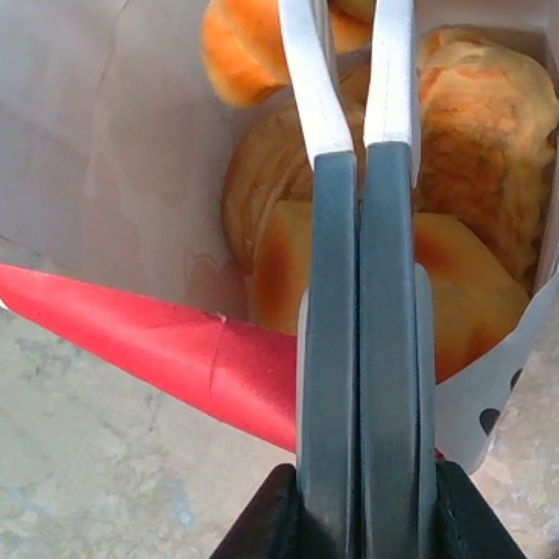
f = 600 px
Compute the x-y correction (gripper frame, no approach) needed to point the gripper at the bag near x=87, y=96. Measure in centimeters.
Left 8.9 cm / up 4.1 cm

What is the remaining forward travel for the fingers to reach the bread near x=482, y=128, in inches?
7.0 in

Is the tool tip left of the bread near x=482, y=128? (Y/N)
Y

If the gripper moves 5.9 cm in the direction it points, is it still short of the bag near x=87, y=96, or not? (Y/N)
Y

